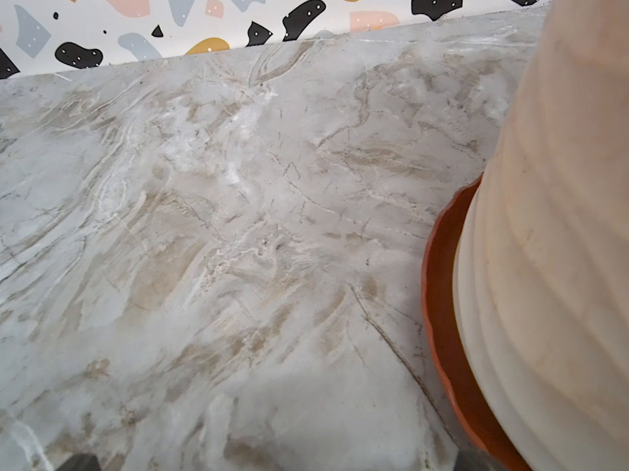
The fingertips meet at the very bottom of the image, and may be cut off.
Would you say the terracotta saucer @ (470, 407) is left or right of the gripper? Right
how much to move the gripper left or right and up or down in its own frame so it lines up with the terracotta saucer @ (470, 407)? Right 2.9 inches, then down 0.9 inches
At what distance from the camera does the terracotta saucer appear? 5.6 inches
